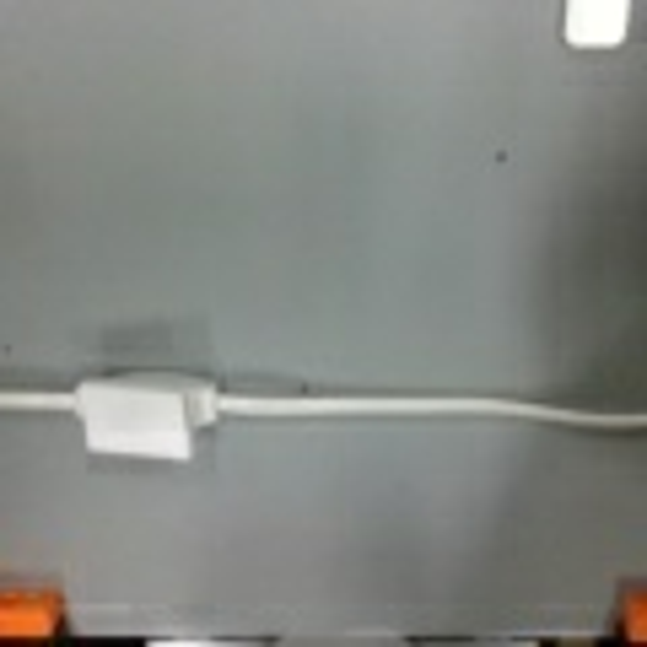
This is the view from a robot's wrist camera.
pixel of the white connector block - (137, 412)
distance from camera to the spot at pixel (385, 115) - 0.31m
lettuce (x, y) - not visible
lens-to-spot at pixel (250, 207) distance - 0.32m
